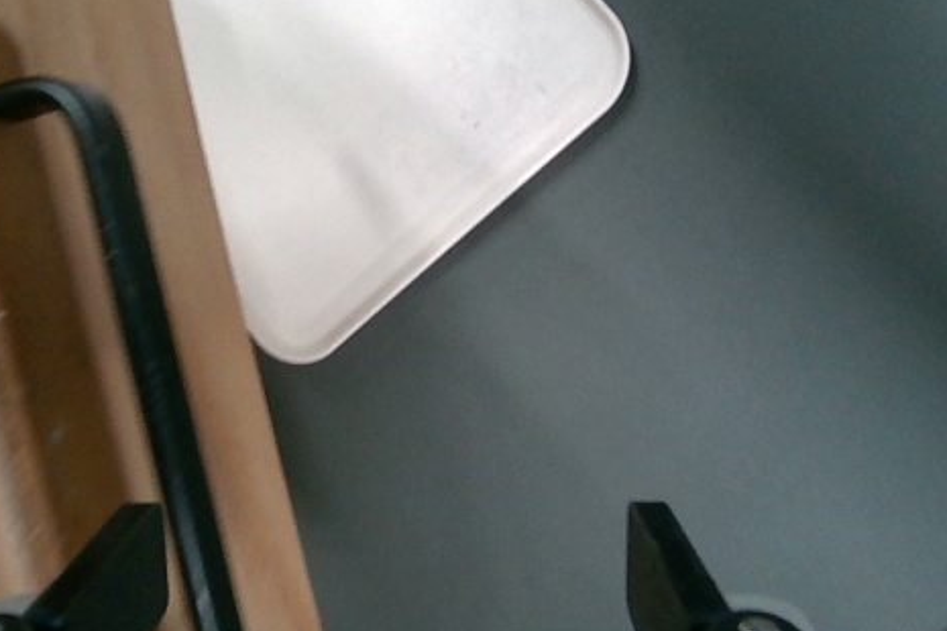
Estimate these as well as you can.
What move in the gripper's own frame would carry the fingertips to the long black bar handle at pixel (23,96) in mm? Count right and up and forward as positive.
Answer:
[-89, 85, 42]
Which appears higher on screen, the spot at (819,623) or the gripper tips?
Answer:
the gripper tips
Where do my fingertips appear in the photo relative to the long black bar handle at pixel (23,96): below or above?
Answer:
below
